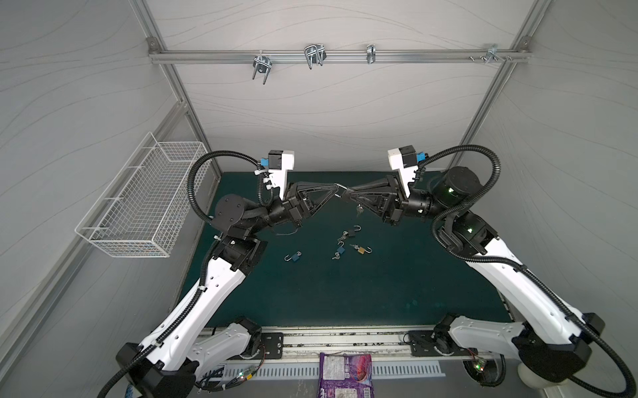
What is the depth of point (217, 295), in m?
0.435
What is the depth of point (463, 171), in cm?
43.2
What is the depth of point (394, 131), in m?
1.091
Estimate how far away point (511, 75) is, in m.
0.878
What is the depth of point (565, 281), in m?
0.397
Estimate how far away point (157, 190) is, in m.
0.741
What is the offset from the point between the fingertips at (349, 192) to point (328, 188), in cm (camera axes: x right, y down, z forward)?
-4.2, -0.7, -1.4
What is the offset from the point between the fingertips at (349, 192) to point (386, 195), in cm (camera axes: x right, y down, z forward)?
6.8, 0.6, -3.3
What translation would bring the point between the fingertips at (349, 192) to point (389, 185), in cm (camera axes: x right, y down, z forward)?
7.9, -1.4, -1.7
